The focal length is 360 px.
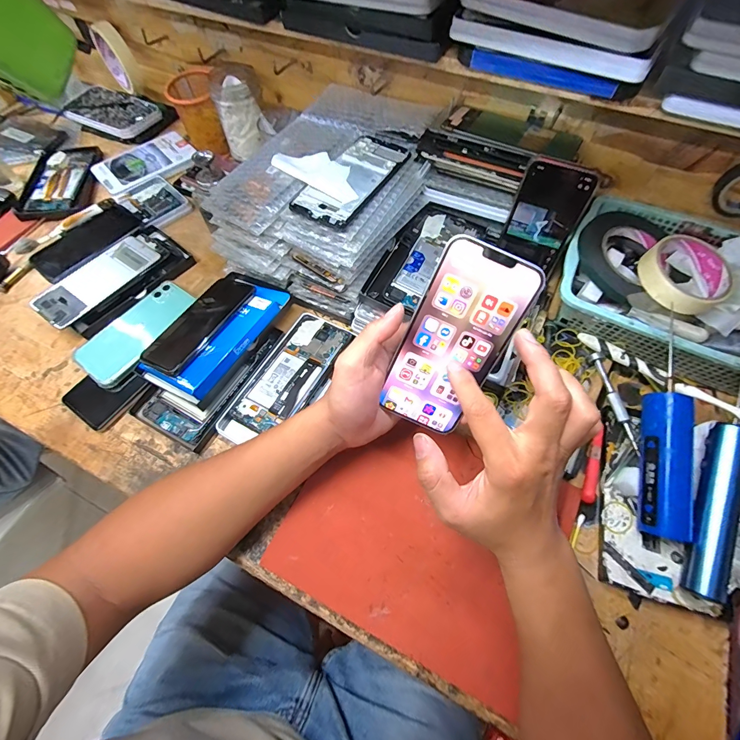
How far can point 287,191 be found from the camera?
0.406 meters

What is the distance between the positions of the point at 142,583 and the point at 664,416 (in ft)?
1.563

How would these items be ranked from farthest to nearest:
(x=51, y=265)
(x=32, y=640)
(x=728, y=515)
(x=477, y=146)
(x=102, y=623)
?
(x=51, y=265) → (x=477, y=146) → (x=728, y=515) → (x=102, y=623) → (x=32, y=640)

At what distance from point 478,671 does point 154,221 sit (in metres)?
0.676

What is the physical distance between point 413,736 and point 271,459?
37.4 cm

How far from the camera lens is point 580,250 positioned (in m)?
0.416

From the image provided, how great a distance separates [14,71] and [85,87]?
0.613m

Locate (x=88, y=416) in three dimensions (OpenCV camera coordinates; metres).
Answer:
(-0.314, 0.051, 0.402)

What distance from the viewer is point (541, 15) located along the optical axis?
30.2 cm

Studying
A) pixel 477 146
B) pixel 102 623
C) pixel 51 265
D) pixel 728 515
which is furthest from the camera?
pixel 51 265

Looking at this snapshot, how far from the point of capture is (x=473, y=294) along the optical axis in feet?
0.910

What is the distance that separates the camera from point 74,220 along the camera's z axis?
1.742 ft

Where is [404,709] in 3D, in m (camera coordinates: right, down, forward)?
(0.041, 0.397, 0.422)

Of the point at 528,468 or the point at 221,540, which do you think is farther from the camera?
the point at 221,540

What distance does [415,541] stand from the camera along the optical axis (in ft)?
1.136

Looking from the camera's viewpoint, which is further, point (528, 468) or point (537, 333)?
point (537, 333)

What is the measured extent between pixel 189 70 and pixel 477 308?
640 mm

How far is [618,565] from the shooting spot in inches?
13.14

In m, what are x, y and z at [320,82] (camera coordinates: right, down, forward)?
(-0.069, -0.404, 0.508)

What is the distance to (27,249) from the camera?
50.5 cm

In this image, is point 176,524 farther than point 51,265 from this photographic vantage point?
No

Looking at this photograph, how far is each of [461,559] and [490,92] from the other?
53.2 cm

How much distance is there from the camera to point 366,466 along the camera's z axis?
0.380m
